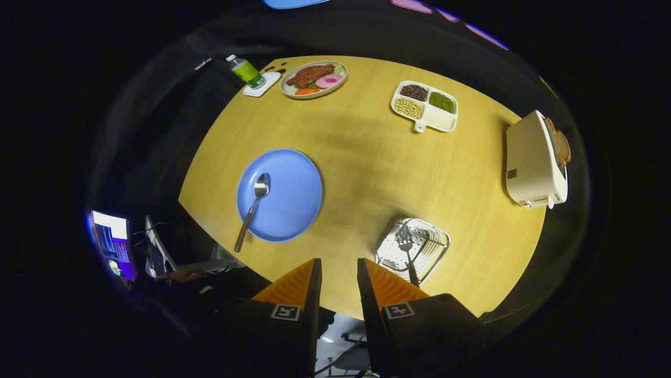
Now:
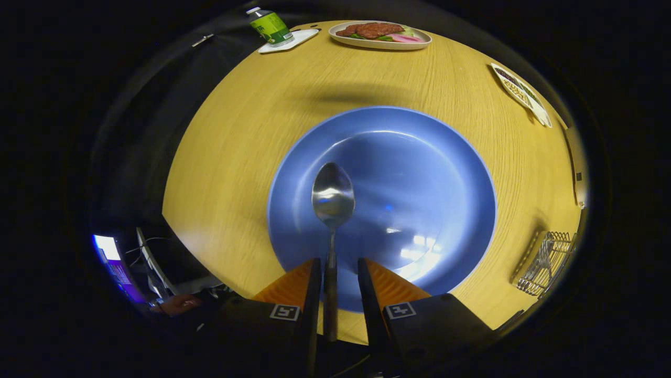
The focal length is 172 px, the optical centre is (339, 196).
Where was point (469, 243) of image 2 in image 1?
[314, 210]
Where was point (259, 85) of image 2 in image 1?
[240, 127]
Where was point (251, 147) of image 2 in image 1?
[234, 165]
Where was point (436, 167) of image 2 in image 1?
[301, 174]
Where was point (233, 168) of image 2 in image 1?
[225, 175]
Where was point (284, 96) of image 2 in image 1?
[250, 137]
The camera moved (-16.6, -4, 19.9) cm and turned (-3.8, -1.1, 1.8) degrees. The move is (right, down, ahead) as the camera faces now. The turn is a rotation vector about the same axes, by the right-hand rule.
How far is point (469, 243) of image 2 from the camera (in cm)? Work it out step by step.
Match in image 1: (314, 210)
Lens distortion: too large to triangulate
Depth ~ 12.5 cm
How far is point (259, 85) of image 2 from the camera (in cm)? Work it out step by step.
Match in image 1: (240, 127)
Lens distortion: too large to triangulate
Depth ~ 21.7 cm
